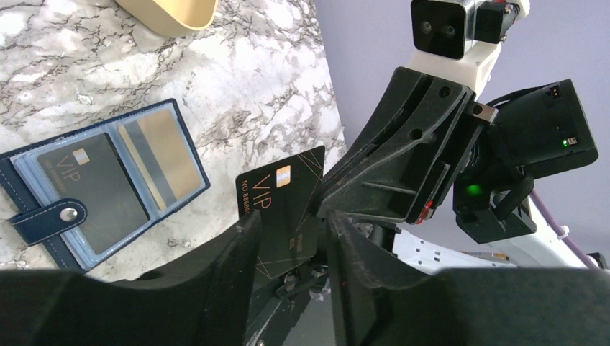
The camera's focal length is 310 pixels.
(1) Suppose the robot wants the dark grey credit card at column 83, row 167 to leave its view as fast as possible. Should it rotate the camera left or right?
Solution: Right
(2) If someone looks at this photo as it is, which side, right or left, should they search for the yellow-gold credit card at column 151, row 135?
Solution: Left
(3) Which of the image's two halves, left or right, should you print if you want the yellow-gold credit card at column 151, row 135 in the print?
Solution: Left
